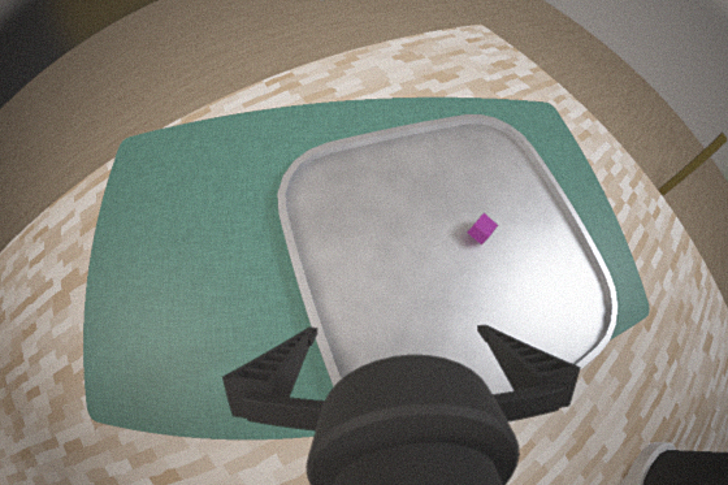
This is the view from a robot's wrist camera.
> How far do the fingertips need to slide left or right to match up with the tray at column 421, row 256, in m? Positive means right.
0.026
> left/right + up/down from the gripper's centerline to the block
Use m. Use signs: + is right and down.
0.082, -0.050
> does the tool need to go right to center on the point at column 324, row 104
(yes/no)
no
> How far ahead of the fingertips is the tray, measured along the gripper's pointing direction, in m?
0.103
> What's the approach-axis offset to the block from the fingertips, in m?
0.102
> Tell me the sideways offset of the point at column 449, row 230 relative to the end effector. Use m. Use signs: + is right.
0.054
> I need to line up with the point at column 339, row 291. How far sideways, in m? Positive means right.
-0.045
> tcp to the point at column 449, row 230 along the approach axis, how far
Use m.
0.119
